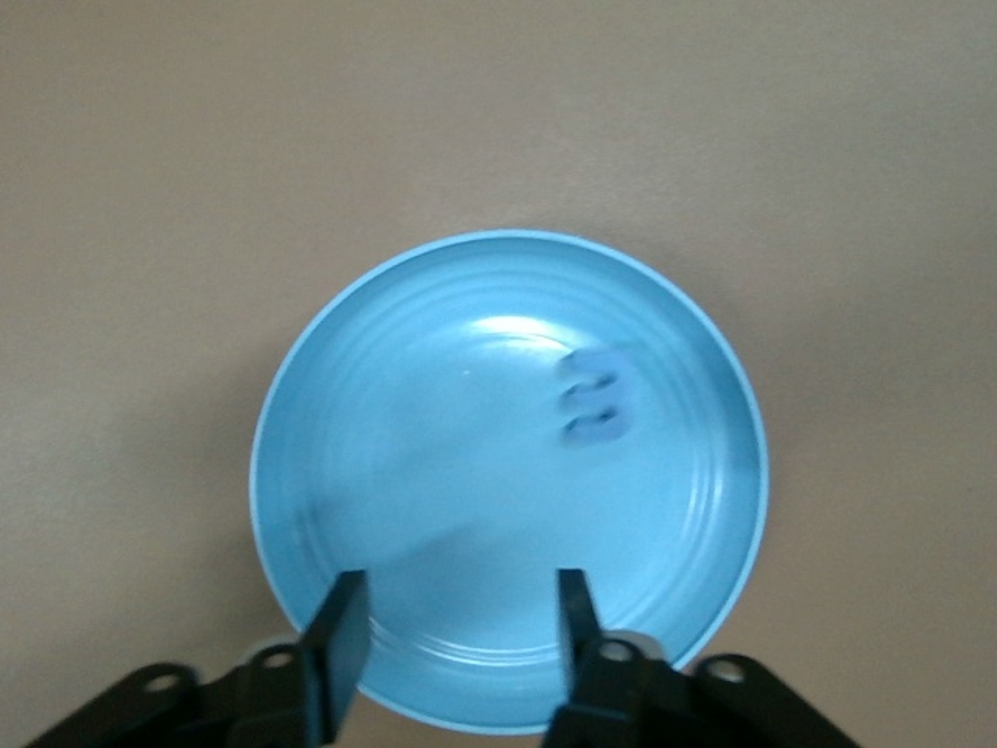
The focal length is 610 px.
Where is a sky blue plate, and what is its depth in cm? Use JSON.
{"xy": [421, 468], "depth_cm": 24.5}
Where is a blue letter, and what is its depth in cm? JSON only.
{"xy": [594, 396], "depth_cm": 24.2}
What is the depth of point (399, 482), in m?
0.245
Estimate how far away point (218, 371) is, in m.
0.243
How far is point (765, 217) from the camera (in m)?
0.246
